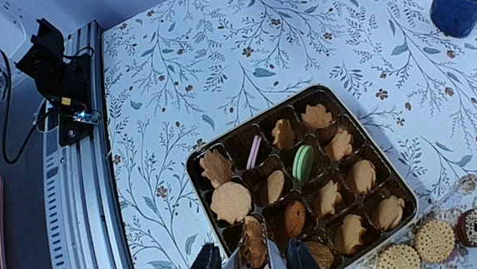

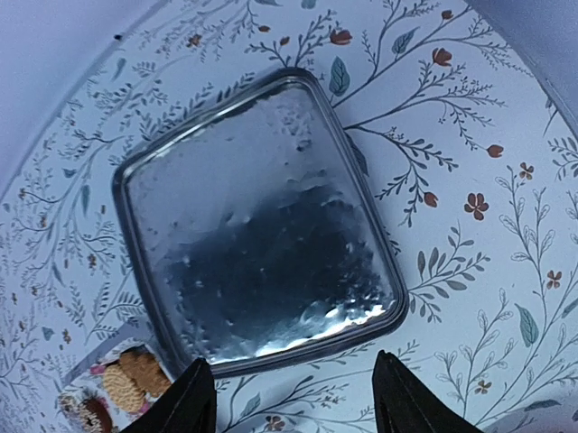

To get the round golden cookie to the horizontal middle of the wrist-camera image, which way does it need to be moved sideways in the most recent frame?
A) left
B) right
B
